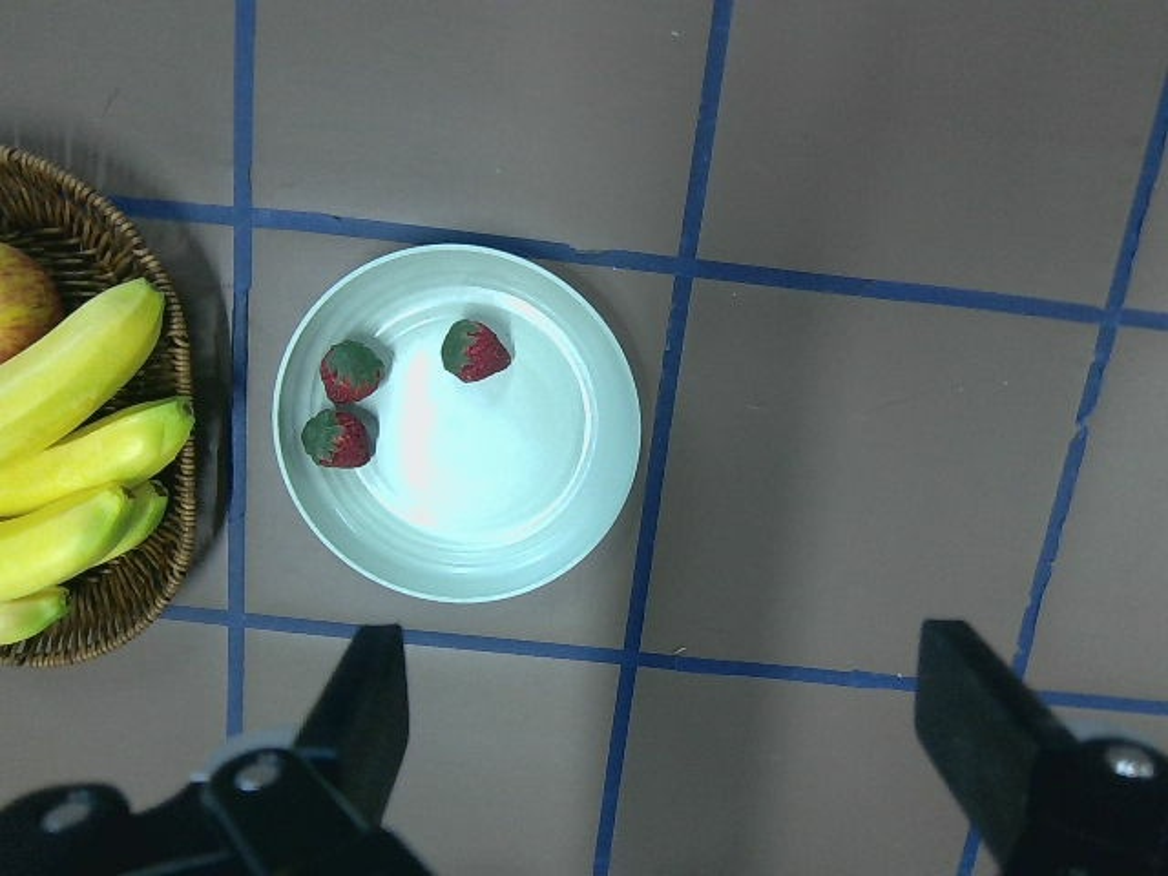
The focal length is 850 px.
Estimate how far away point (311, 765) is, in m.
0.106
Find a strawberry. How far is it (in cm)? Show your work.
Pixel: (477, 354)
Opposite edges: (448, 330), (491, 372)
Size in pixels = √((491 - 448)² + (372 - 330)²) = 60 px
Actual size ≈ 3.1 cm
Distance from the camera = focal length · actual size / size in pixels = 850 · 3.1 / 60 = 43.9 cm
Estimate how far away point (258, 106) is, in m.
0.442
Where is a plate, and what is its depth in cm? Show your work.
Pixel: (497, 479)
Opposite edges: (272, 423), (639, 423)
Size in pixels = 639 - 272 = 367 px
Actual size ≈ 19.6 cm
Distance from the camera = focal length · actual size / size in pixels = 850 · 19.6 / 367 = 45.4 cm
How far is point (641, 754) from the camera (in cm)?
53.8
